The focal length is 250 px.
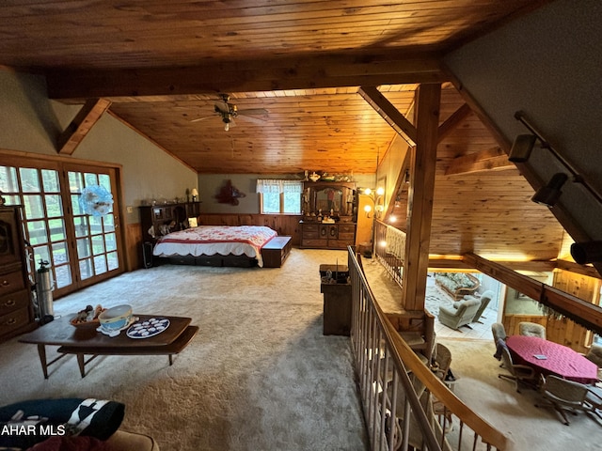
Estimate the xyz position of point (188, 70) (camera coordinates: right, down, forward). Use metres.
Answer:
(-1.24, -1.71, 2.79)

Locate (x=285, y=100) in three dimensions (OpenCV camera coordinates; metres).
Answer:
(-0.25, -2.02, 4.07)

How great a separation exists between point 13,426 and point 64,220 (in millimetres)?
3578

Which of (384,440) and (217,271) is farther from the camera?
(217,271)

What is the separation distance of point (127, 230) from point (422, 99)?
533 centimetres

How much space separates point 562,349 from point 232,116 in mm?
6220

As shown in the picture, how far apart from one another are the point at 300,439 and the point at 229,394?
25.5 inches

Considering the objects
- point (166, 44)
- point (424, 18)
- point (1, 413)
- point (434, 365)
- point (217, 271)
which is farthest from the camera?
point (217, 271)

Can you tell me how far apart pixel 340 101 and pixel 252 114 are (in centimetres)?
149

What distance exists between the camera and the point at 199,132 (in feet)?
17.1

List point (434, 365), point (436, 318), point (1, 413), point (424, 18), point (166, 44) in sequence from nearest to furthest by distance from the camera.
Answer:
point (1, 413)
point (424, 18)
point (166, 44)
point (434, 365)
point (436, 318)

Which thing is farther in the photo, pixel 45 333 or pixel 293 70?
pixel 293 70

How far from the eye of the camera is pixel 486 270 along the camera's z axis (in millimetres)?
5195

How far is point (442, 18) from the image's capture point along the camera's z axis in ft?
6.18

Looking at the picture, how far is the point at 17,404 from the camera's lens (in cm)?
131

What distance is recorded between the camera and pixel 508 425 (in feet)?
10.5

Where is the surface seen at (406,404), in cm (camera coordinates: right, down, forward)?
(40, 68, 96)

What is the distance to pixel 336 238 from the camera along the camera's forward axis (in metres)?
6.91

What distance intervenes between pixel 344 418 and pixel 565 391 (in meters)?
3.48

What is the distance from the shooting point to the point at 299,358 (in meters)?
2.36

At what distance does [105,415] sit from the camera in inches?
47.8

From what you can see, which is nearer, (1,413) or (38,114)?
(1,413)

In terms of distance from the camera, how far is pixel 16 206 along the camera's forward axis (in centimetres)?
267
